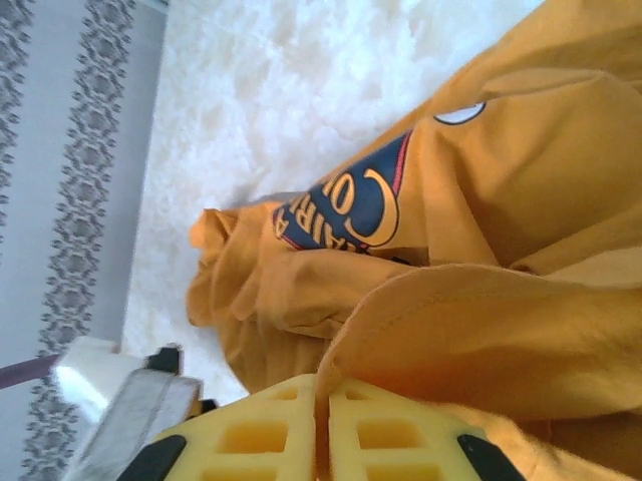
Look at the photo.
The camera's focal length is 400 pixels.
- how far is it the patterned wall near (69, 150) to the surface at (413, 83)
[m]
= 0.592
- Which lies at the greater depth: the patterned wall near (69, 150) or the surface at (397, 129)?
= patterned wall near (69, 150)
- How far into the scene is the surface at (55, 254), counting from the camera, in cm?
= 62.5
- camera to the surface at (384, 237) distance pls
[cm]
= 19.5
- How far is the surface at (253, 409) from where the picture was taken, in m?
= 0.072
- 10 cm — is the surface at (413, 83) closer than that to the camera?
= Nope
